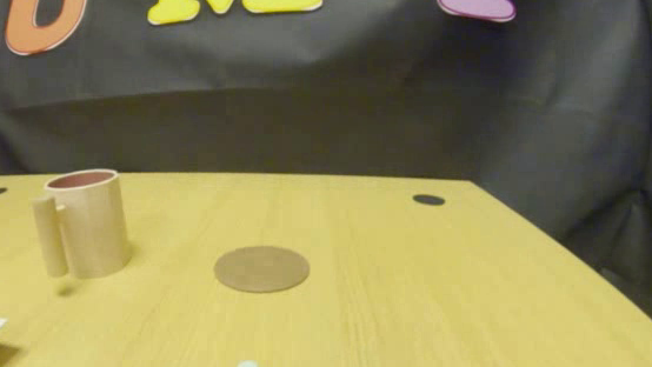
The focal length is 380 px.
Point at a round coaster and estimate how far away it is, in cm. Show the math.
Pixel: (265, 267)
Opposite edges: (214, 269), (308, 269)
Size in the image = 308 − 214 = 94 px
Real size ≈ 9.4 cm
Depth = focal length × real size / size in the image = 380 × 9.4 / 94 = 38.0 cm
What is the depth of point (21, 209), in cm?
54.8
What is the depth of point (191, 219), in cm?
50.8
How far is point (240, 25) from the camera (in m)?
0.62
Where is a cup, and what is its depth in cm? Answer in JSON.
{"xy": [77, 208], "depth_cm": 31.4}
